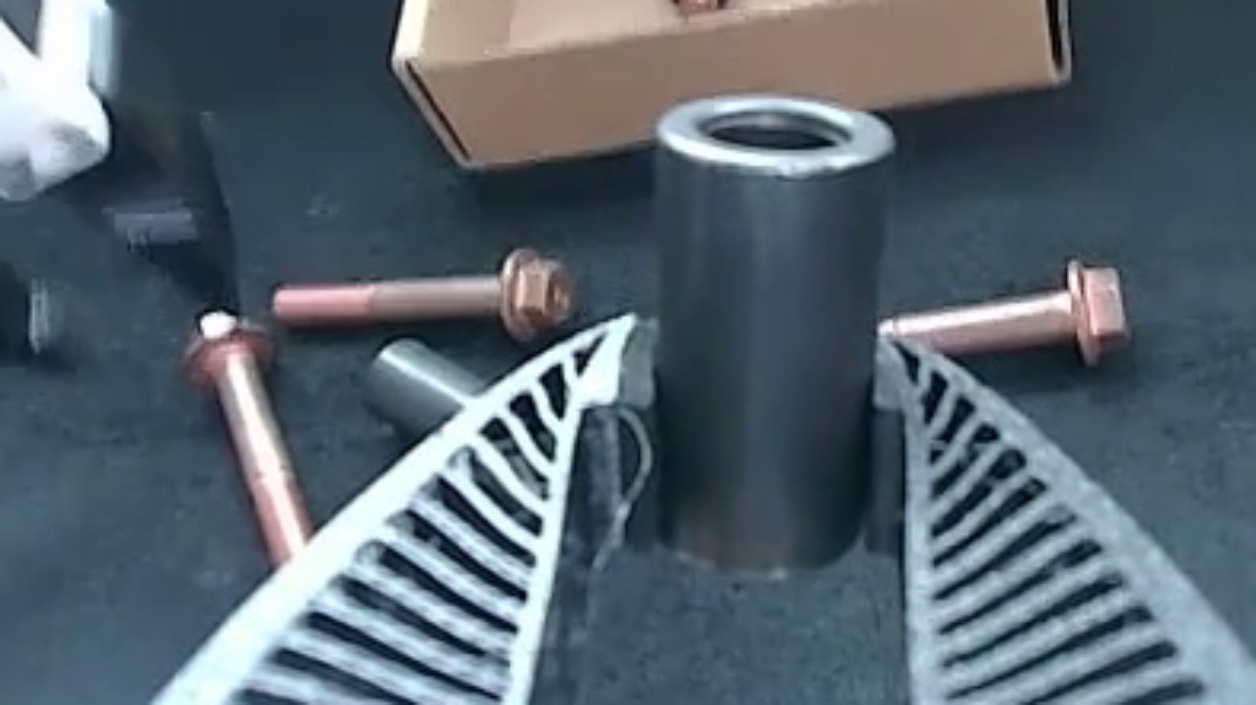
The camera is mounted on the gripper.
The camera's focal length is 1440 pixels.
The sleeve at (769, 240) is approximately 2 cm in width.
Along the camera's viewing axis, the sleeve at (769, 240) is 12 cm out.
